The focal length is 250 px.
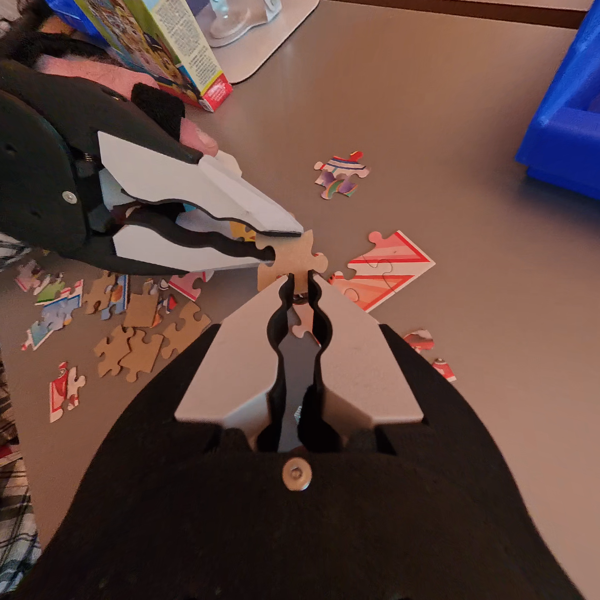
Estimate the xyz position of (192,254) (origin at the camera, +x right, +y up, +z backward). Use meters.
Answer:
(-0.063, 0.027, -0.148)

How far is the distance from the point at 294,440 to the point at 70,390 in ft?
0.737

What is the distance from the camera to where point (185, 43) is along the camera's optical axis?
0.261 metres

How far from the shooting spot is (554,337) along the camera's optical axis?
14.0cm

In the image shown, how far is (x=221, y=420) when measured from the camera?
63mm

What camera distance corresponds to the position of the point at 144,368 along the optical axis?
8.65 inches

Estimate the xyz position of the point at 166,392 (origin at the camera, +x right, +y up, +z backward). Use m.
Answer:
(-0.037, -0.025, -0.069)

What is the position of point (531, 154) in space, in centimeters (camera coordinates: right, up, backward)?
(13.1, 8.3, -14.3)

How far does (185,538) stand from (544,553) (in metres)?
0.061

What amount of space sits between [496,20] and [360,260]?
0.844ft

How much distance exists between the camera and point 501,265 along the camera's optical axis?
0.526 feet

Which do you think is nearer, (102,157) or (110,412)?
(102,157)

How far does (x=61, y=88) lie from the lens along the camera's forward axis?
0.097 m

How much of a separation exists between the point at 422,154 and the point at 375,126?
55 mm

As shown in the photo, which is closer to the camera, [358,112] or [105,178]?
[105,178]

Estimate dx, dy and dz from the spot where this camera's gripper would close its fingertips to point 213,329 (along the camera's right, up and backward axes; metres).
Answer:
(-0.032, -0.026, 0.060)

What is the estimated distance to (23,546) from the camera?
1.016 ft

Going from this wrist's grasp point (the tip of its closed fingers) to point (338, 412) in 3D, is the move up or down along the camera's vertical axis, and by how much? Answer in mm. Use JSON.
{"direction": "down", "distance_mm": 46}

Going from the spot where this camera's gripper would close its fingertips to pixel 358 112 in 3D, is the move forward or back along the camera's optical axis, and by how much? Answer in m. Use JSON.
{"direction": "forward", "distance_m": 0.089}

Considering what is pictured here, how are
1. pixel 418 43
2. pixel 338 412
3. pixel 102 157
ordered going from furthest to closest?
pixel 418 43
pixel 102 157
pixel 338 412

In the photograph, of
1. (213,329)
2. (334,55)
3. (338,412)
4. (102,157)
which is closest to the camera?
(338,412)

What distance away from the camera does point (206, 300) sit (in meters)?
0.224

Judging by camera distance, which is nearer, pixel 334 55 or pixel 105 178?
pixel 105 178

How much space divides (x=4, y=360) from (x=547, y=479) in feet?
1.572

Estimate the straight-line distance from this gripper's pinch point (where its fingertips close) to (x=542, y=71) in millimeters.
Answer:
252

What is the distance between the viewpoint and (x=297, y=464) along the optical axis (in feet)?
0.170

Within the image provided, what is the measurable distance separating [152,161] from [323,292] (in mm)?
98
